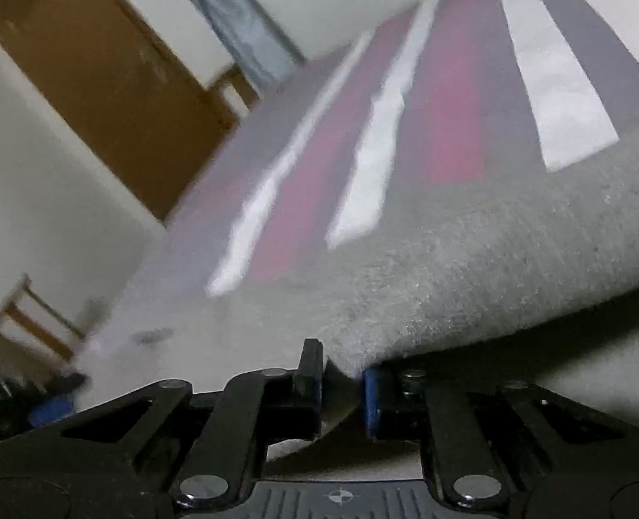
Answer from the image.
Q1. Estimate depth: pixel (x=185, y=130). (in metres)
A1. 2.001

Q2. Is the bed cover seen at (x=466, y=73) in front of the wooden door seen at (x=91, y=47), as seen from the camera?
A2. Yep.

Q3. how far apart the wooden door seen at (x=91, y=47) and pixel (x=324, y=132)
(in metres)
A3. 1.748

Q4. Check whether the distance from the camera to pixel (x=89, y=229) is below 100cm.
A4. Nope.

